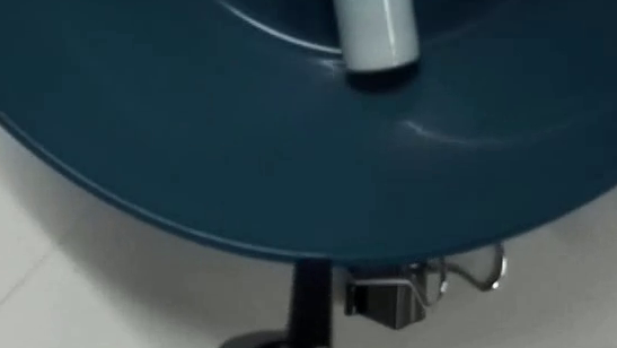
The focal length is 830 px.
Comparing how far pixel (104, 280) and the binder clip at (388, 296) are from the camera, the farther is pixel (104, 280).
The distance from the camera to pixel (274, 107) comes out to 19.3 cm.
The distance from the camera to pixel (616, 34) is 16.4 cm.
The camera sees pixel (279, 292) at a depth of 22.1 cm.
The segment joining pixel (307, 59) and the binder clip at (388, 296) has a length of 6.2 cm.
